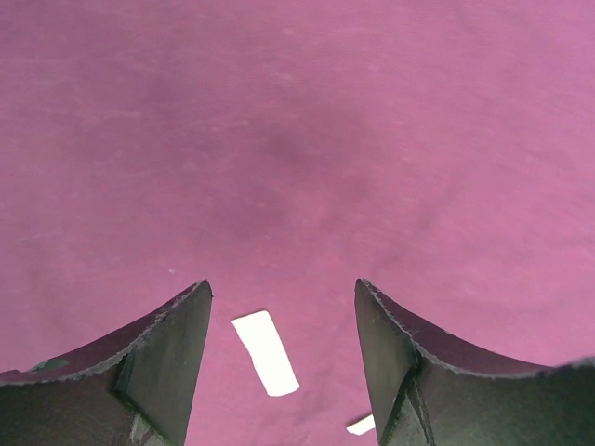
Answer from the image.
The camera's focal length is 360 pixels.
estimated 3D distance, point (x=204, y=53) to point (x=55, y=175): 10.3 cm
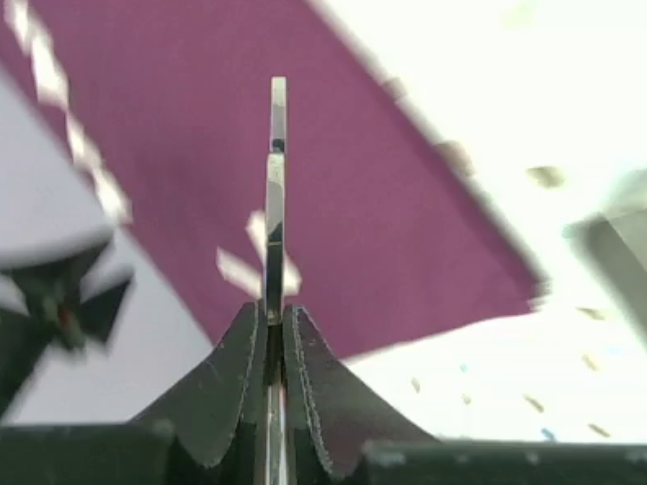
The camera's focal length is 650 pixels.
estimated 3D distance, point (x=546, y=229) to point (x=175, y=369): 69.6 cm
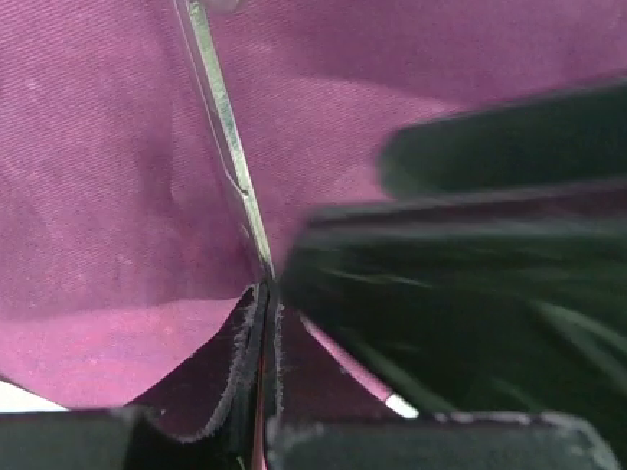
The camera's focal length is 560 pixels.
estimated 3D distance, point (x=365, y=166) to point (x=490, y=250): 8.3 cm
